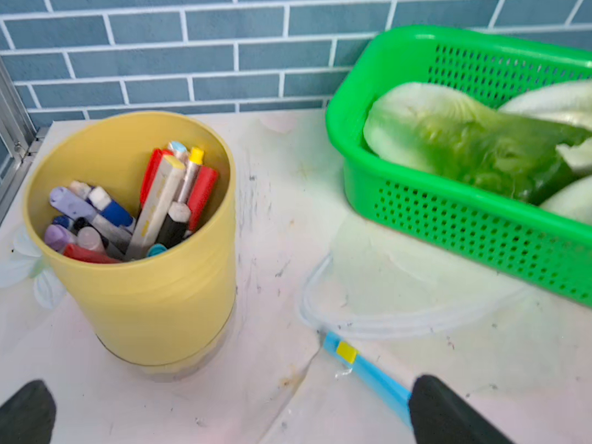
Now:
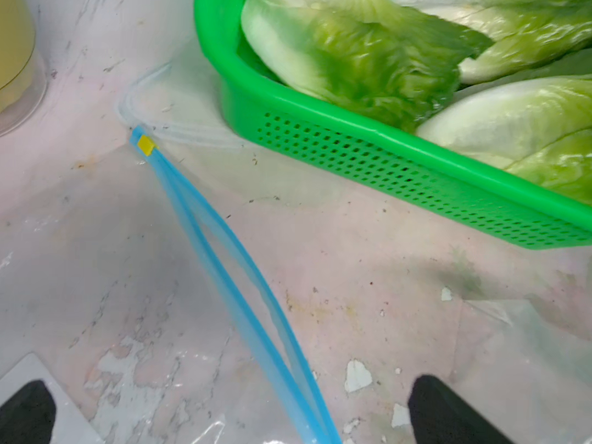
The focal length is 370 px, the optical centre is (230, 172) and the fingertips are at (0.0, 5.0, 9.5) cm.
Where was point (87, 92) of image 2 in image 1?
[268, 301]
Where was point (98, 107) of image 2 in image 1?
[282, 315]
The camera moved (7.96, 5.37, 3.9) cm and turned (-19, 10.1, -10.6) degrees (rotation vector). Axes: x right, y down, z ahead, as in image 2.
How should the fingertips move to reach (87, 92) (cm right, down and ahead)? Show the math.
In image 1: (268, 301)
Lens distortion: small
With the camera's turn undone = (268, 301) rotated by (19, -10.1, 10.6) degrees = (190, 172)
Shift in x = 190 - 87 = 103 px
Pixels from centre = 190 - 230 = -40 px
Depth = (focal length * move right - pixels from centre * move ahead) / shift = (370 * 7.96 - (-40) * 3.9) / 103 = (2945.2 - (-156)) / 103 = 3101.2 / 103 = 30.1 cm
Right of the camera ~ -11.7 cm
Down from the camera ~ -6.2 cm
From the fingertips = (right, down, depth) - fingertips = (-11.7, -6.2, 30.1) - (0.0, 5.0, 9.5) = (-11.7, -11.2, 20.6) cm
If I closed now, would that point be between the fingertips? no
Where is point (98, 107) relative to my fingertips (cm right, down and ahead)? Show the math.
In image 1: (282, 315)
Lens distortion: small
With the camera's turn undone = (282, 315) rotated by (19, -10.1, 10.6) degrees = (201, 186)
Shift in x = 201 - 98 = 103 px
Pixels from centre = 201 - 230 = -29 px
Depth = (focal length * move right - pixels from centre * move ahead) / shift = (370 * 7.96 - (-29) * 3.9) / 103 = (2945.2 - (-113.1)) / 103 = 3058.3 / 103 = 29.7 cm
Right of the camera ~ -10.7 cm
Down from the camera ~ -4.9 cm
From the fingertips = (right, down, depth) - fingertips = (-10.7, -4.9, 29.7) - (0.0, 5.0, 9.5) = (-10.7, -9.9, 20.2) cm
If I closed now, would that point be between the fingertips? no
